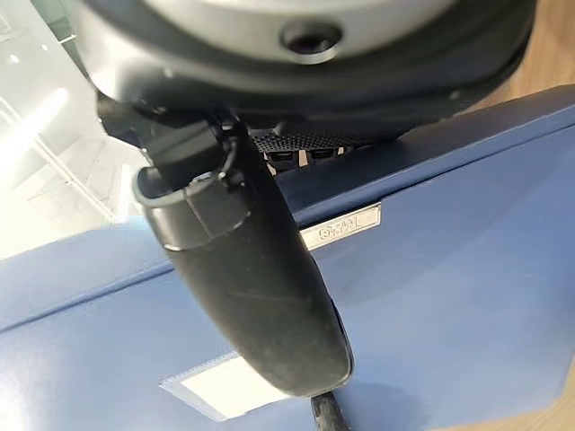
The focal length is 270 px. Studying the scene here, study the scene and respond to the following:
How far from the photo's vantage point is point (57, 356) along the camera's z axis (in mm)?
117

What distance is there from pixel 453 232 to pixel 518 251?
0.044 m

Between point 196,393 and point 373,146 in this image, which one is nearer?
point 373,146

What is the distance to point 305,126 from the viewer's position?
0.211ft

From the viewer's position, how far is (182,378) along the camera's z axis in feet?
0.479

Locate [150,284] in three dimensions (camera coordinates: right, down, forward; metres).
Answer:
(-0.057, 0.025, 0.115)

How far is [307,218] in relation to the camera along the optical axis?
10.0 cm

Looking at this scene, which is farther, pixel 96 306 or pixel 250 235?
pixel 96 306

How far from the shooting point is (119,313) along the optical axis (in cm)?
11.7

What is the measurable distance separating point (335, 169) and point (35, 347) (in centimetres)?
14.7

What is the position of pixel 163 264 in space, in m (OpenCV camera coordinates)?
(-0.050, 0.016, 0.110)

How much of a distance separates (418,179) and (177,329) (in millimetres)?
122

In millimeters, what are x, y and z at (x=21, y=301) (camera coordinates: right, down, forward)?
(-114, 33, 115)

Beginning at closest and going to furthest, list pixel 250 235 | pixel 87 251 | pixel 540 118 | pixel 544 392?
1. pixel 250 235
2. pixel 540 118
3. pixel 87 251
4. pixel 544 392

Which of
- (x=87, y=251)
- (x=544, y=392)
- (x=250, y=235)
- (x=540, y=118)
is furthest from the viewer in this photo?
(x=544, y=392)

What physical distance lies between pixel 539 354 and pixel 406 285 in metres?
0.148

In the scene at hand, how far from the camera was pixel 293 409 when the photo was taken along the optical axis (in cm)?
19.1

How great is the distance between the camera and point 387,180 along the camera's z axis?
0.099 metres

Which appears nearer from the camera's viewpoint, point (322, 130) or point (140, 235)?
point (322, 130)

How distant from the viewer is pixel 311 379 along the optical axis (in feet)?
0.277

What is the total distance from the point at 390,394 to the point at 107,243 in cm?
20.7

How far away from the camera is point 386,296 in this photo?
13.6cm

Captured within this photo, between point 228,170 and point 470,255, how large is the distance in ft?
0.419
